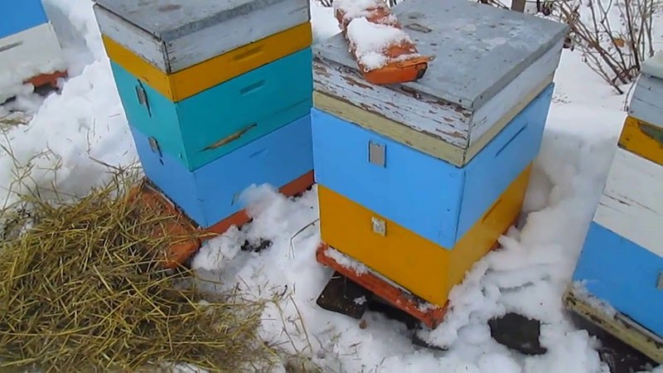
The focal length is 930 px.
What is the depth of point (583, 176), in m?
2.640
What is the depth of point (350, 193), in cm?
237.5
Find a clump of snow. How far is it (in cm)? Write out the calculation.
Location: (375, 42)
Edge pixels: (347, 35), (418, 55)
Size in pixels = sqrt((418 - 347)^2 + (55 - 35)^2) = 74 px
Physical size: about 17.0 cm
Depth = focal length * physical size / size in pixels = 930 * 17.0 / 74 = 213.6 cm
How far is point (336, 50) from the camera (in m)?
2.222
